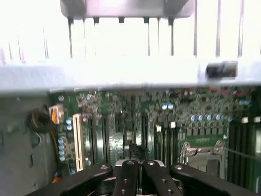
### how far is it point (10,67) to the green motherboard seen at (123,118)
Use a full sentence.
In the real scene, point (10,67) and the green motherboard seen at (123,118) are separated by 17.5 cm, point to point.

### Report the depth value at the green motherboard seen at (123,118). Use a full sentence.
The distance between the lens and the green motherboard seen at (123,118) is 24.9 cm.

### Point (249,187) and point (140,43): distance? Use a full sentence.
Point (140,43) lies at a distance from point (249,187) of about 30.6 cm.

